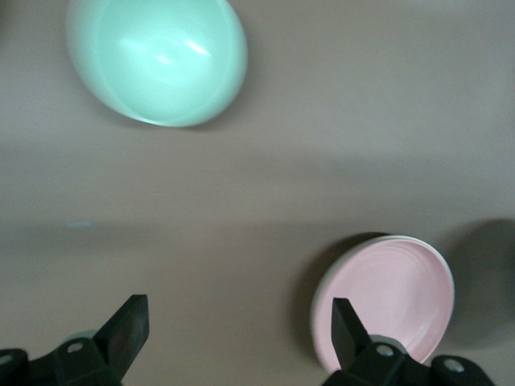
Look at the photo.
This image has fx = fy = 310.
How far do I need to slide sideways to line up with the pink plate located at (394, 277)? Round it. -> 7 inches right
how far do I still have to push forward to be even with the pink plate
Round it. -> 9 inches
